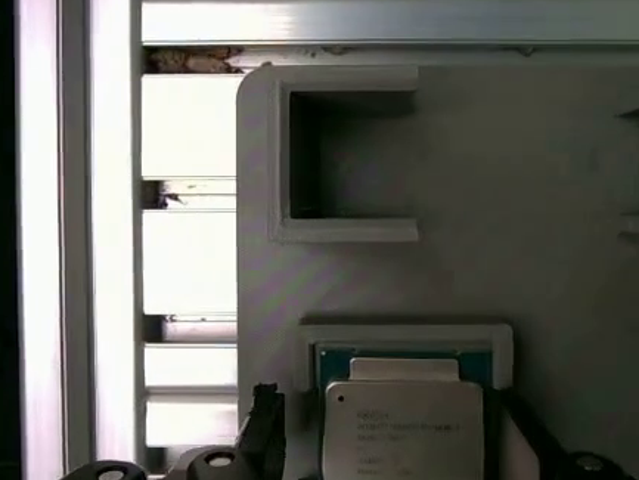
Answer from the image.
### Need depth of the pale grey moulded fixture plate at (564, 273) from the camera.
16.1 cm.

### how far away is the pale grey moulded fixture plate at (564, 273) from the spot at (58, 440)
15.6 cm.

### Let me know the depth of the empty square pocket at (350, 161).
16.5 cm.

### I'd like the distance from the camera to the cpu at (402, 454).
15.3 cm.

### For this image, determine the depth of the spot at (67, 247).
17.7 cm.

